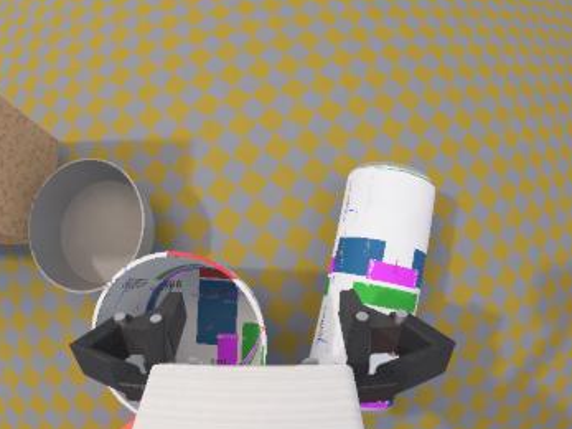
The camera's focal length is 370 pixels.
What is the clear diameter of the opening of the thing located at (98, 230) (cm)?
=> 7.5
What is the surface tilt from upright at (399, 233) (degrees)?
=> 88
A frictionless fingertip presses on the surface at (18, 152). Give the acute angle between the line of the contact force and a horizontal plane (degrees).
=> 0
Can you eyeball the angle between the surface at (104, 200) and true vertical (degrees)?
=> 90
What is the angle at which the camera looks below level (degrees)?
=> 79
